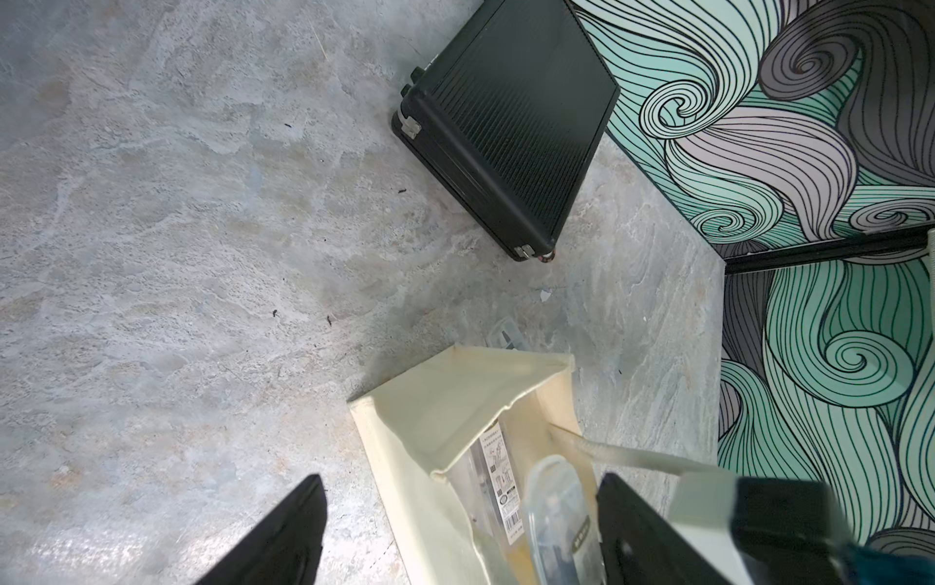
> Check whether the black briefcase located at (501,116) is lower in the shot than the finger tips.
no
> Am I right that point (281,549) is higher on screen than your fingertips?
no
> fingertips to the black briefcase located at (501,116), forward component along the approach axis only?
about 32.5 centimetres
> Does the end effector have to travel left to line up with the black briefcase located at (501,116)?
no
